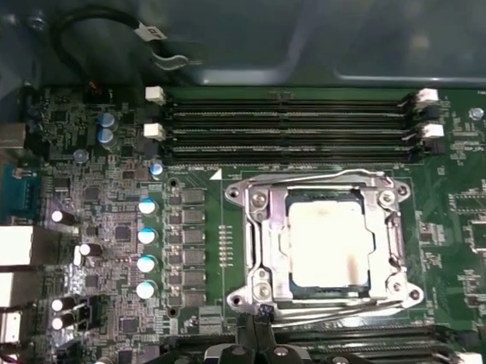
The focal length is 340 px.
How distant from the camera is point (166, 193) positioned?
0.596 ft

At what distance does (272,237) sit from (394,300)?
0.071m

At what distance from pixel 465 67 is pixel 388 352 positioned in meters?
0.159

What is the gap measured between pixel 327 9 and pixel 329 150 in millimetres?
74

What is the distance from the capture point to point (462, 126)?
8.19 inches

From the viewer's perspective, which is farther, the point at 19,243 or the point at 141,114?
the point at 141,114

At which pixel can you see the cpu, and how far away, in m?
(327,245), 0.175 m

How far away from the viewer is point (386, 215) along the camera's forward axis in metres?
0.186

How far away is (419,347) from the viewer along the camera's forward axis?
0.172 metres

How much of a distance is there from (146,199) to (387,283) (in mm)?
131

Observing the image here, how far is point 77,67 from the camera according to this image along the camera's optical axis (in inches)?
6.43

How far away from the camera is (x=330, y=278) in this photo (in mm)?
172

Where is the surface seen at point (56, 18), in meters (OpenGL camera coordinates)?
(-0.077, 0.067, -0.140)

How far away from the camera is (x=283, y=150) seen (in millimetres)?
192

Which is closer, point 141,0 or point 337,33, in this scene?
point 141,0

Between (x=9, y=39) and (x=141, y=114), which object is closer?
(x=9, y=39)

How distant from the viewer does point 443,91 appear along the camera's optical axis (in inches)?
8.35

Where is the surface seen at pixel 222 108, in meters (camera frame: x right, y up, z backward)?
(-0.012, 0.041, -0.192)
